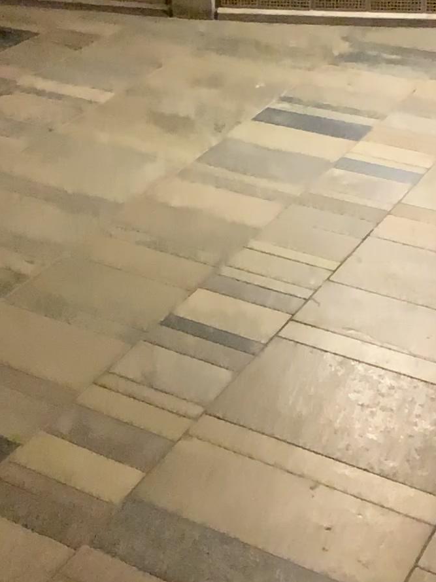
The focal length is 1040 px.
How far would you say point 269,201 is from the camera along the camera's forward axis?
3334mm

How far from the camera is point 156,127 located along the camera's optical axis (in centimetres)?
385

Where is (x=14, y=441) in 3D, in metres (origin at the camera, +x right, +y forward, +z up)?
(-0.46, 2.42, -0.34)

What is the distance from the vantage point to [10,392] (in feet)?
8.43

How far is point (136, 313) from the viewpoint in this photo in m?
2.84

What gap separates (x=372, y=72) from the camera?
4.22 meters

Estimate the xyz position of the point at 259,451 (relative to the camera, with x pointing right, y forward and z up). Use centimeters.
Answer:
(9, 235, -36)

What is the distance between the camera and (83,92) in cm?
416

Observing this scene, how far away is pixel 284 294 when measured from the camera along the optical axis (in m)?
2.87

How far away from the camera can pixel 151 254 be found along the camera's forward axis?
3.08 meters

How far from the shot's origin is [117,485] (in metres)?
2.28

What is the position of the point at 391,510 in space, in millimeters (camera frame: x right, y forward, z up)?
(358, 2167, -448)
